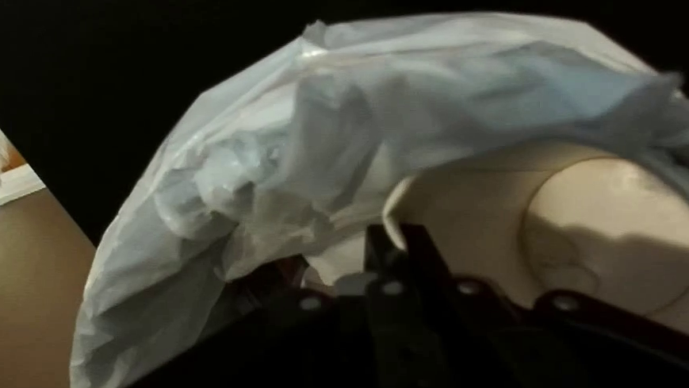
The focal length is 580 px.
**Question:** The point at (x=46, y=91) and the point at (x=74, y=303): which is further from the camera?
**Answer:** My answer is the point at (x=74, y=303).

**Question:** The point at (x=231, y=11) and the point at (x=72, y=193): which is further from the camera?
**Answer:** My answer is the point at (x=72, y=193).

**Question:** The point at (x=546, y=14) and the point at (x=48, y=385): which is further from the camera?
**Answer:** My answer is the point at (x=48, y=385).

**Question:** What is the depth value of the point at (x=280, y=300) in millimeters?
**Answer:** That's 121 mm.

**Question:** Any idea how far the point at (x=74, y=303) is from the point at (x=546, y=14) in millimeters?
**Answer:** Around 687 mm.

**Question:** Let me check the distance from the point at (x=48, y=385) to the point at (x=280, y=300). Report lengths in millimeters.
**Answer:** Approximately 652 mm.

